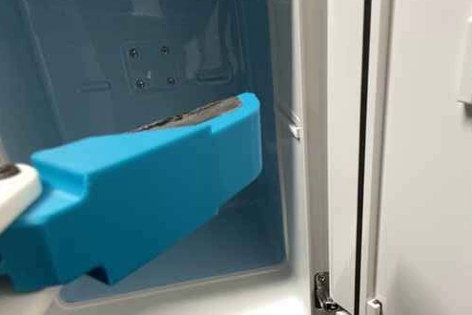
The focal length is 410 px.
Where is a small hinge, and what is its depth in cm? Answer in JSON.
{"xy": [324, 303], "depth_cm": 31.1}
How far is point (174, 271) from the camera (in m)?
0.398
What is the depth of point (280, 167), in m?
0.347
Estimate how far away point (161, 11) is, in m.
0.395
